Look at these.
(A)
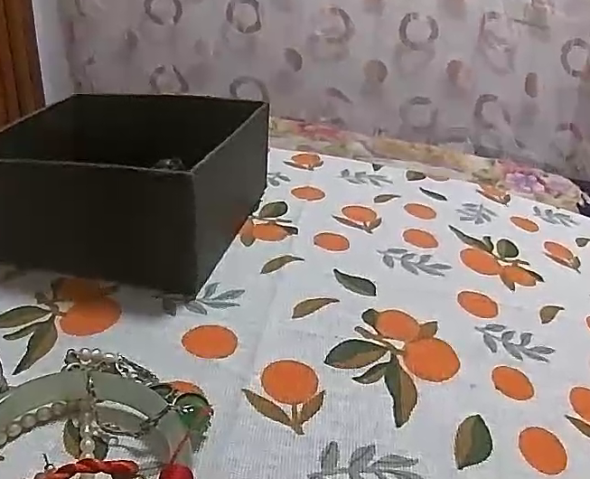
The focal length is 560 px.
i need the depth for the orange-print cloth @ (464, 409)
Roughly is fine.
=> 192 mm
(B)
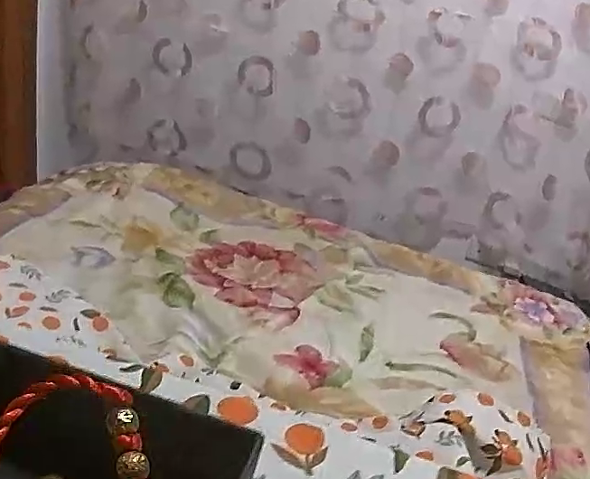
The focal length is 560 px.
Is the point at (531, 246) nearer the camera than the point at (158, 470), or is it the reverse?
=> the point at (158, 470)
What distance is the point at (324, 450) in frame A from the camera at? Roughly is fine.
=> 168 mm
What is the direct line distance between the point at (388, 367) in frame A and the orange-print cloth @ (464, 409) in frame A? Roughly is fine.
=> 34 mm
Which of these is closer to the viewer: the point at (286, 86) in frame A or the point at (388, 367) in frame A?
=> the point at (388, 367) in frame A
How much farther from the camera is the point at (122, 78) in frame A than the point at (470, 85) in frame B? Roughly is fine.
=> 381 mm
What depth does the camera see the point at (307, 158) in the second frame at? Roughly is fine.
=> 2035 mm
